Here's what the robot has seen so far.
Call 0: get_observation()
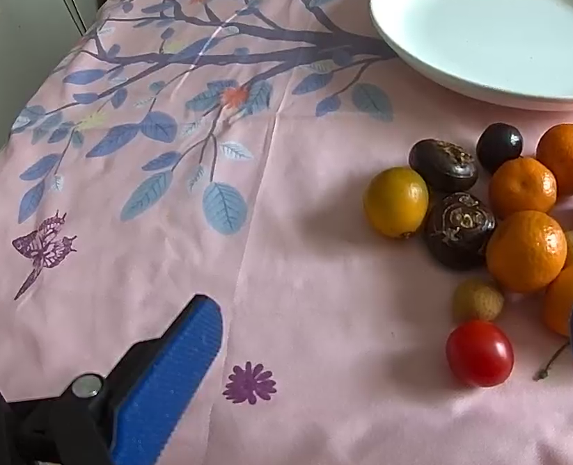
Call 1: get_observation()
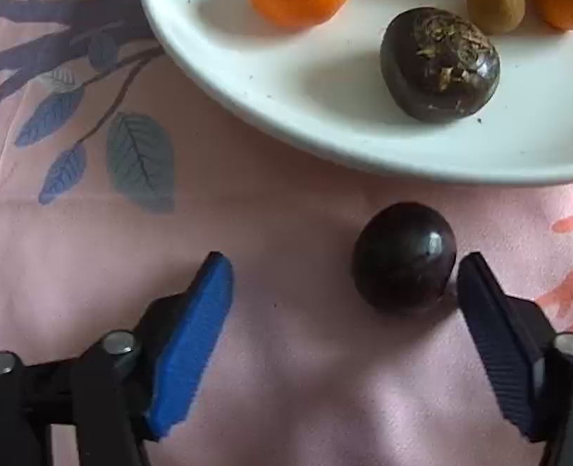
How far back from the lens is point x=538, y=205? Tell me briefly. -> The distance from the camera to point x=538, y=205 is 126 mm.
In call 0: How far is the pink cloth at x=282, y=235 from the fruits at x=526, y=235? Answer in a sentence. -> The pink cloth at x=282, y=235 and the fruits at x=526, y=235 are 133 mm apart.
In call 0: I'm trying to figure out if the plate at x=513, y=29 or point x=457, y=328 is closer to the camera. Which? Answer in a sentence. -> The nearer to the camera, of the plate at x=513, y=29 and point x=457, y=328, is point x=457, y=328.
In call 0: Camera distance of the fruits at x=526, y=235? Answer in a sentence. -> The picture puts the fruits at x=526, y=235 at a depth of 170 mm.
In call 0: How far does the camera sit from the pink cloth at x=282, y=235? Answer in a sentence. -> The distance from the camera to the pink cloth at x=282, y=235 is 248 mm.
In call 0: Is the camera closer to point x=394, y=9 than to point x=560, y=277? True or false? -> False.
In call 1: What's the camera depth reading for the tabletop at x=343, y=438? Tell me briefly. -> The tabletop at x=343, y=438 sits 110 mm from the camera.
